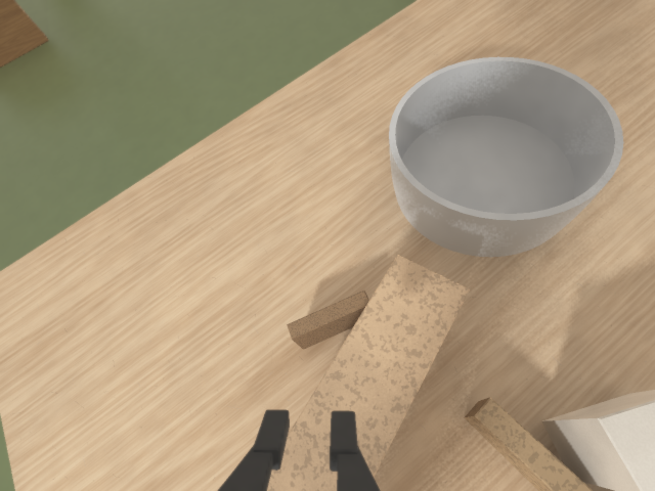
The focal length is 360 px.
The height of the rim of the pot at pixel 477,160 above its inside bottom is 54 mm.
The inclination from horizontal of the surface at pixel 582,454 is 90 degrees.
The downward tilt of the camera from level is 61 degrees.
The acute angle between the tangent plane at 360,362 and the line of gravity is 90 degrees.
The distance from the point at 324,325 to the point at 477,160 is 197 mm.
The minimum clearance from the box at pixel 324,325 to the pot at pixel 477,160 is 71 mm.
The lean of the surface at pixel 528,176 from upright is 90 degrees.
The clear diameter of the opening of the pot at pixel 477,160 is 144 mm.
